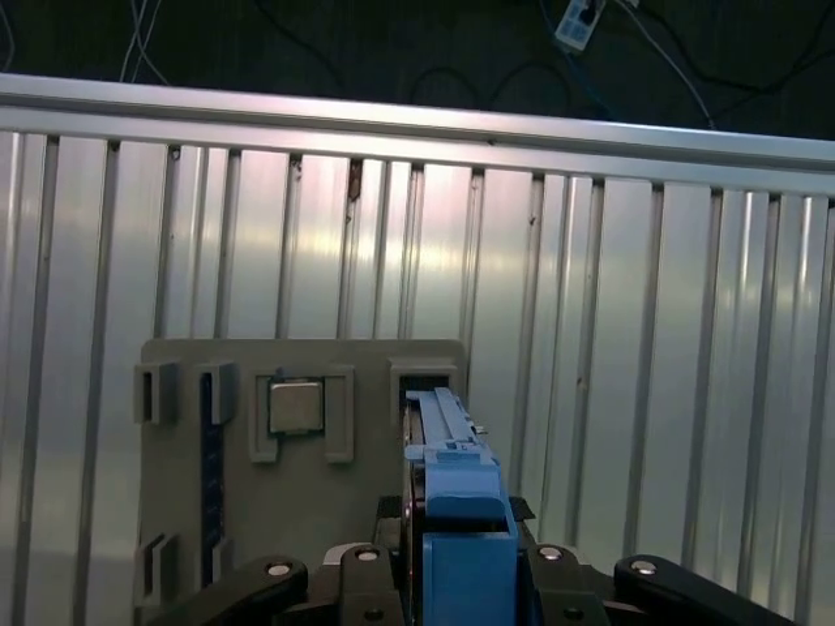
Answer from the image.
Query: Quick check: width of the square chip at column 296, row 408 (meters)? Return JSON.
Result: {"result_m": 0.032}
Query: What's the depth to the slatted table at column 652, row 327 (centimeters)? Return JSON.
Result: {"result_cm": 34.2}
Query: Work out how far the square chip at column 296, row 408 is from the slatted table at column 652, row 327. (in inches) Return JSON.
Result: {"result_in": 9.3}
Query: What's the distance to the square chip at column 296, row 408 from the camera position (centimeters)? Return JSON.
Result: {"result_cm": 32.0}
